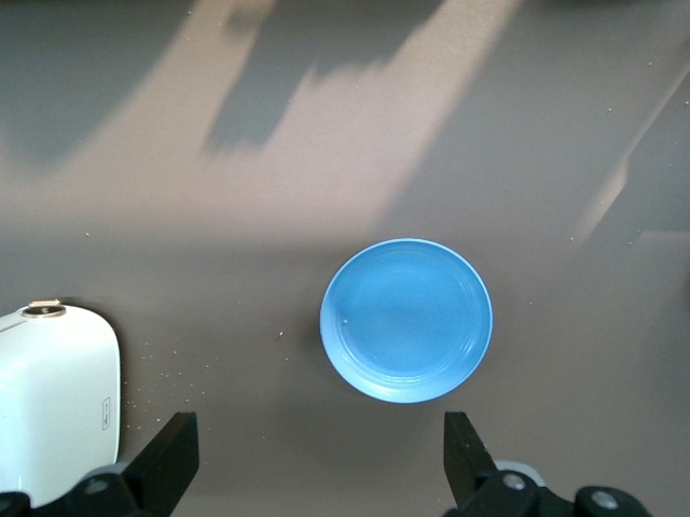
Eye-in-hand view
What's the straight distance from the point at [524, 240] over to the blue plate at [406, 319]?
Roughly 6.6 in.
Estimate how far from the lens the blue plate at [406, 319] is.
Roughly 19.8 in.
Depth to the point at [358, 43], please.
Roughly 18.0 in.
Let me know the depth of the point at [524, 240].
Roughly 19.4 in.
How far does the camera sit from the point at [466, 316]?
Roughly 19.4 in.
